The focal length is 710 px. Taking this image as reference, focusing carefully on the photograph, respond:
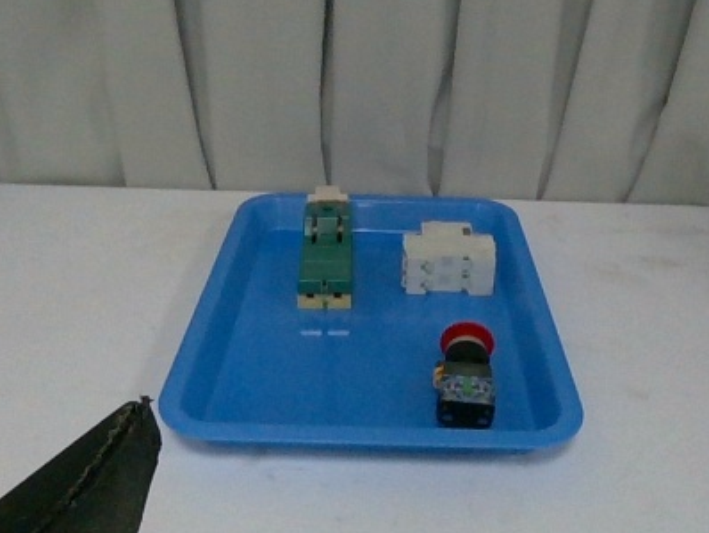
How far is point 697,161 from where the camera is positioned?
0.710m

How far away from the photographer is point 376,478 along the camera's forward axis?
0.434 m

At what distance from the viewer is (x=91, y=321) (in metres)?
0.570

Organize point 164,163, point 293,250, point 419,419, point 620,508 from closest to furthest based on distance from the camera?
point 620,508
point 419,419
point 293,250
point 164,163

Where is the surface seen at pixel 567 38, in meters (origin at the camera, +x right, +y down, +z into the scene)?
(0.198, -0.212, 0.652)

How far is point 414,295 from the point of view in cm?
60.0

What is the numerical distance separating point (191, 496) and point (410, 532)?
13.0 centimetres

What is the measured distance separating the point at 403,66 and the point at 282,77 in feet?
0.380

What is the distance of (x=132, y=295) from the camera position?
23.78 inches

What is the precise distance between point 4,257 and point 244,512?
384 millimetres

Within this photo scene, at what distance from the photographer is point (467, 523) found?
40.6cm

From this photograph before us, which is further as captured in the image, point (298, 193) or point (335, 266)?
point (298, 193)

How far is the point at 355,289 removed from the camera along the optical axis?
0.606 meters

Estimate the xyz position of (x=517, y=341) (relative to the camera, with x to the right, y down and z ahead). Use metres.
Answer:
(0.125, 0.057, 0.543)

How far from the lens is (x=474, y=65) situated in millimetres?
656

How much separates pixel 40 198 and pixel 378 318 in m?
0.414

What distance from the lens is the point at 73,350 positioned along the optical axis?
21.33 inches

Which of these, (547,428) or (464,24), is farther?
(464,24)

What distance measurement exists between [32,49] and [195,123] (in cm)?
16.5

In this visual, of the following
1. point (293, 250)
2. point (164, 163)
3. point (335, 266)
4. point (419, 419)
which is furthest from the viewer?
point (164, 163)

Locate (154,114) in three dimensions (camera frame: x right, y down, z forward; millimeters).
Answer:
(-199, -151, 709)

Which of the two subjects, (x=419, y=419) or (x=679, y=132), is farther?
(x=679, y=132)

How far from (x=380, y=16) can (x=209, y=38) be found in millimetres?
159
